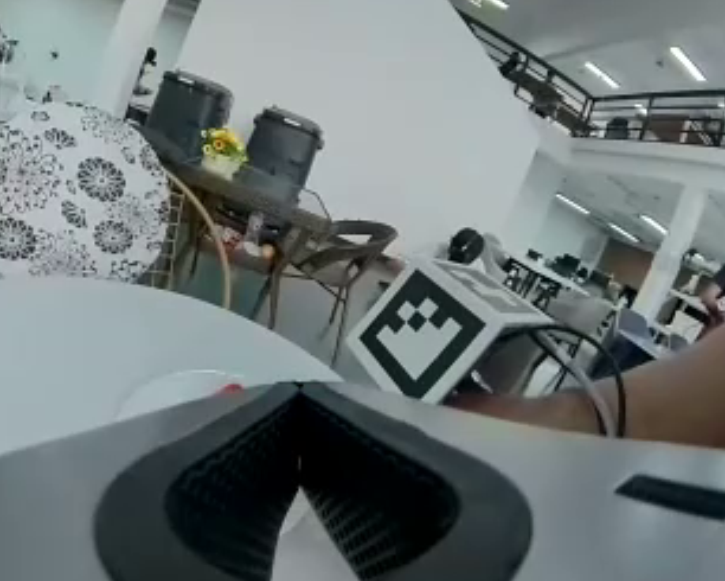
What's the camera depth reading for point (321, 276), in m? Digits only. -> 1.59
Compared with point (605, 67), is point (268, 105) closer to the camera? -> Yes.
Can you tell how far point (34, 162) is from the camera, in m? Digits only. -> 0.44
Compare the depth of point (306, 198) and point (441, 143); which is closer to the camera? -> point (306, 198)
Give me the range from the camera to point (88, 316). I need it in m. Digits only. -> 0.29
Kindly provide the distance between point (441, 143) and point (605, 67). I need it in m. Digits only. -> 5.16
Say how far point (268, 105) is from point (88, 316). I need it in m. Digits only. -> 3.06
